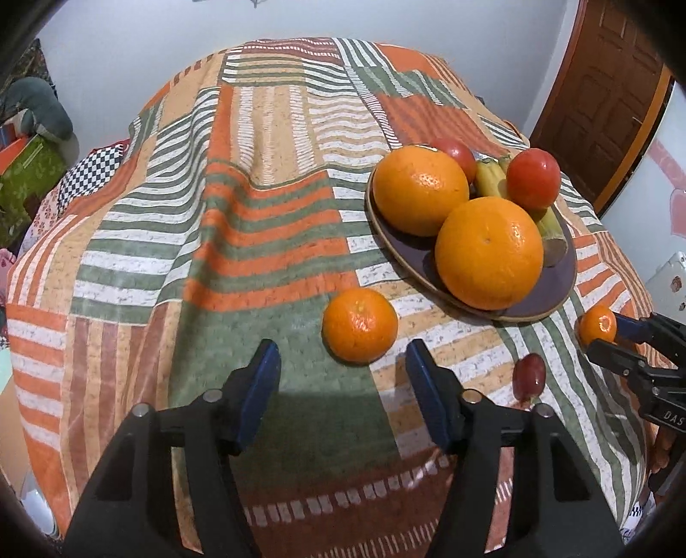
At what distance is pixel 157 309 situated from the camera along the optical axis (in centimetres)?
11.3

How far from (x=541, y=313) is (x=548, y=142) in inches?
86.36

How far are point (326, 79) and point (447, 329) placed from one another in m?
0.382

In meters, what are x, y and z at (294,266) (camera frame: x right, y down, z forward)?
(-0.031, -0.007, 0.164)

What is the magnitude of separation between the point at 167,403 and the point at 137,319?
0.068 metres

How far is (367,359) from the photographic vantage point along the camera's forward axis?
0.123m

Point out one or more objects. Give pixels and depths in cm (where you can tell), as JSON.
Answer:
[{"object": "bedspread", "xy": [257, 214], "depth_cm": 19.0}, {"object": "dark purple plate", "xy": [561, 275], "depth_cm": 15.9}, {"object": "small mandarin", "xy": [359, 325], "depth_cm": 11.8}, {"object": "wooden door", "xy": [608, 94]}]

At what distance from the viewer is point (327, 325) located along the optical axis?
12.3 centimetres

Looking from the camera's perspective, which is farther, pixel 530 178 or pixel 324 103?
pixel 324 103

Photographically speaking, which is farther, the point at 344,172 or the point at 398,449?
the point at 344,172

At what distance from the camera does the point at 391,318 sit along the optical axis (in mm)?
126

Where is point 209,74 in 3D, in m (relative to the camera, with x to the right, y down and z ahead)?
(-0.186, -0.279, 0.248)

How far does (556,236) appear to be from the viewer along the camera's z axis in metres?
0.146

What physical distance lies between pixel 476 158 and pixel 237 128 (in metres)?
0.244

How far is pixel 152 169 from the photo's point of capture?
0.742ft

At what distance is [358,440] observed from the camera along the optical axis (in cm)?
10.6

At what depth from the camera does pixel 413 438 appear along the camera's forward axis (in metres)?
0.107
